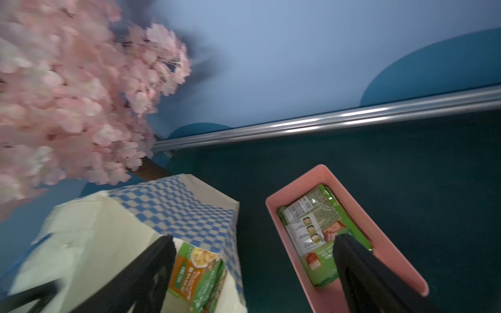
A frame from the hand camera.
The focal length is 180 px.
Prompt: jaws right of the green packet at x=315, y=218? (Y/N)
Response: N.

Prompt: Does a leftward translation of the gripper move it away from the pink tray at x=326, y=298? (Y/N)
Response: Y.

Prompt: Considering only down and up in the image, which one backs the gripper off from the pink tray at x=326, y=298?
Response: Up.

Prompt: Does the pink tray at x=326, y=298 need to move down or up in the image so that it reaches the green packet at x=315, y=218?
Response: Up.

